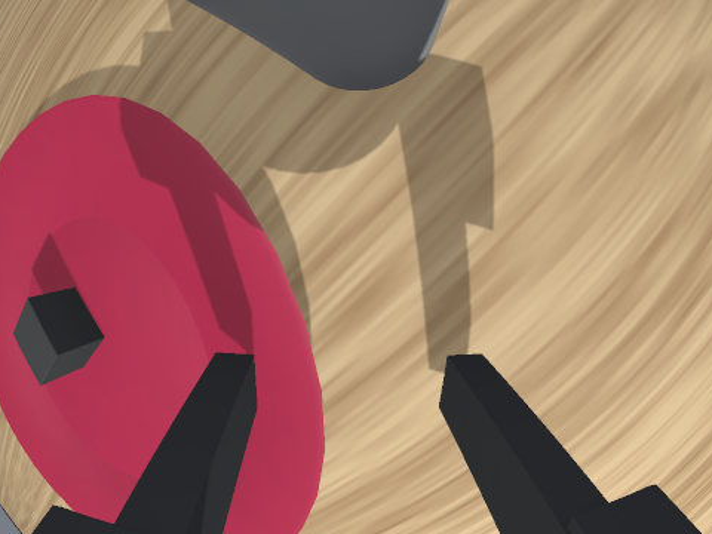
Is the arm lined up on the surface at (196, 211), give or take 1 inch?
no
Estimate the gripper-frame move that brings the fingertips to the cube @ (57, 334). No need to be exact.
left: 5 inches, up: 0 inches and forward: 1 inch
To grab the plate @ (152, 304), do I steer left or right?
left
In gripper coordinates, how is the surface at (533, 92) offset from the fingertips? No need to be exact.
right: 3 inches, up: 4 inches and forward: 0 inches
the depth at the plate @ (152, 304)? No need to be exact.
about 6 inches
